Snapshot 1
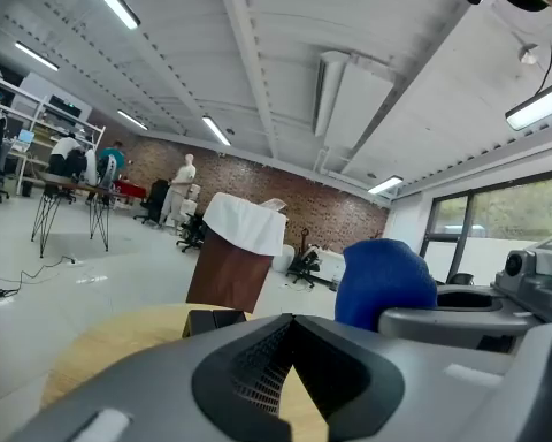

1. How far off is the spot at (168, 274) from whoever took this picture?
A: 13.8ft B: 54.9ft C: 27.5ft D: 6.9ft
D: 6.9ft
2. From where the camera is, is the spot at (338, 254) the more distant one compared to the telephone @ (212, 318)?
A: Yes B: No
A: Yes
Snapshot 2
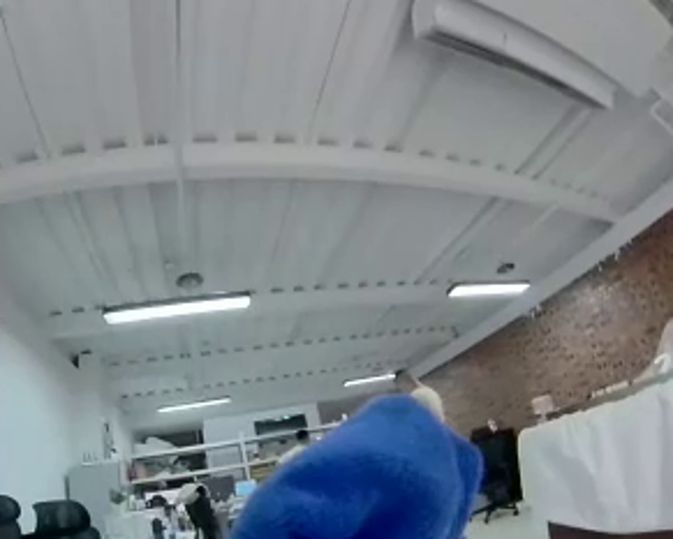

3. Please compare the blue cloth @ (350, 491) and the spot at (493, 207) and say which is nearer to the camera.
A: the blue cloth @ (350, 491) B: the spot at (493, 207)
A: the blue cloth @ (350, 491)
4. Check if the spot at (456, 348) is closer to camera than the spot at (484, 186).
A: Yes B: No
B: No
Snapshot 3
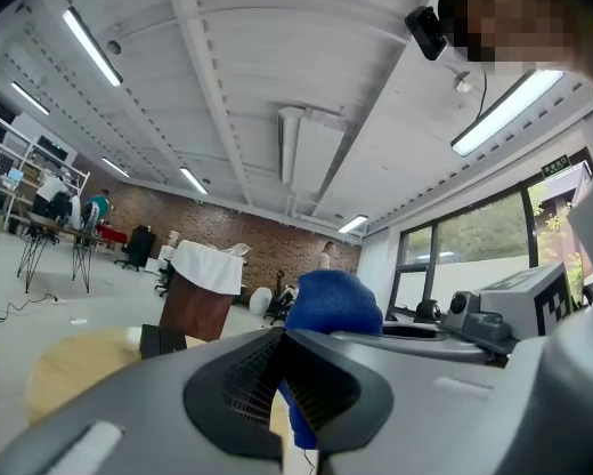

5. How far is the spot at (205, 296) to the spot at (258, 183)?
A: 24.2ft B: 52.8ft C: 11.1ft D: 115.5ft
C: 11.1ft
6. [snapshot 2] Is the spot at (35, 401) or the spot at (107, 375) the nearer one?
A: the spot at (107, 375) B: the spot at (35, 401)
B: the spot at (35, 401)
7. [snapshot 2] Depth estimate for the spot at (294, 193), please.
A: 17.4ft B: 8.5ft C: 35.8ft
B: 8.5ft
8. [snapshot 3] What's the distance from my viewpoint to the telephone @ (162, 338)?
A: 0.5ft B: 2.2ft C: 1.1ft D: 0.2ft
C: 1.1ft
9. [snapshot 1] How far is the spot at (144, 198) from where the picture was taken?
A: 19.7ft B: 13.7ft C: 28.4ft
B: 13.7ft
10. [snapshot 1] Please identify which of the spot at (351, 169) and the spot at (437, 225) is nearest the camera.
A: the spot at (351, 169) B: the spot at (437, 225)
B: the spot at (437, 225)
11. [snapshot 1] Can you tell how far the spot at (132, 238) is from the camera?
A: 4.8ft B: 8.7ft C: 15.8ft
B: 8.7ft
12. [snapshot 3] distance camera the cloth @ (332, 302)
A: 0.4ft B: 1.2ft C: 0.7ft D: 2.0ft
A: 0.4ft
